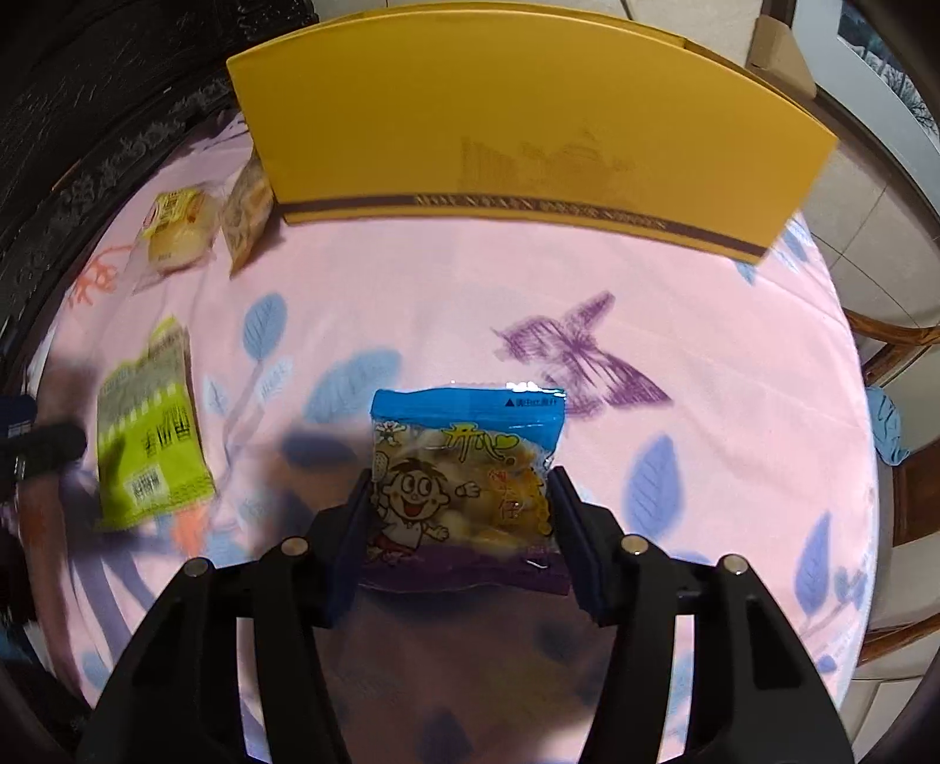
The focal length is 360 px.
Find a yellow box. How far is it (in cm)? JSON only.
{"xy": [484, 110], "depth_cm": 12.6}
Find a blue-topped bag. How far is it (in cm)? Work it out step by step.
Location: (462, 462)
Endpoints: (374, 487), (544, 488)
Apparent span = sqrt((544 - 374)^2 + (488 - 487)^2) = 170 px
Real span ≈ 5.2 cm
Distance from the camera = focal length * real span / apparent span = 360 * 5.2 / 170 = 11.0 cm
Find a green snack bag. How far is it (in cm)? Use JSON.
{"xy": [161, 436], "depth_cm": 11.7}
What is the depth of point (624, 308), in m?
0.162
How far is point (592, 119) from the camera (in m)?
0.124
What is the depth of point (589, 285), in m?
0.169
